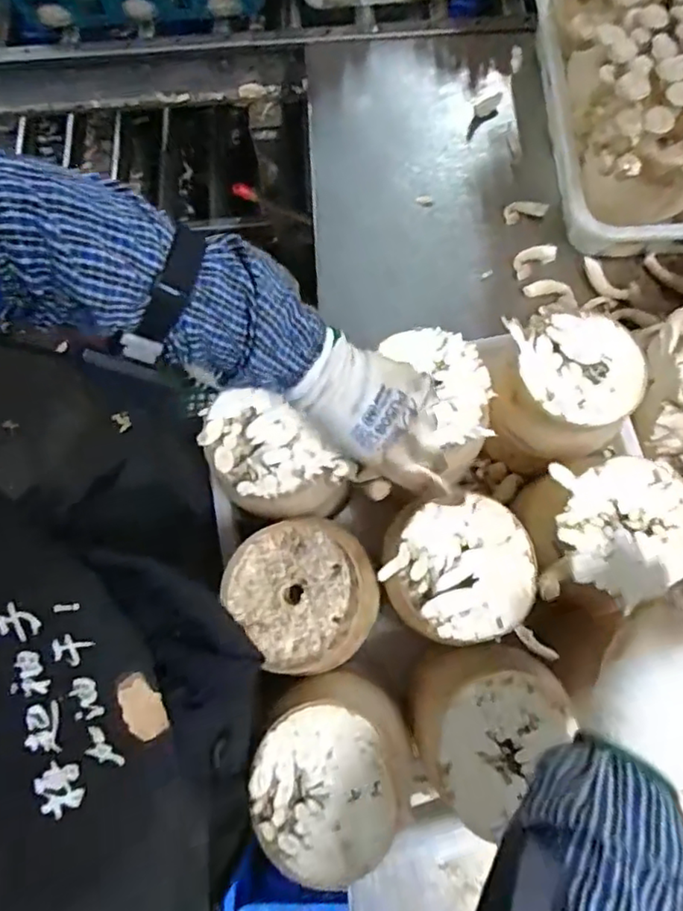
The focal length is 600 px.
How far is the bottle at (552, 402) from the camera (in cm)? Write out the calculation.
Edge pixels: (482, 357), (645, 357)
Real size ≈ 16.6 cm
Apparent size = 645 - 482 = 163 px
Distance = focal length · real size / apparent size = 600 · 16.6 / 163 = 61.1 cm
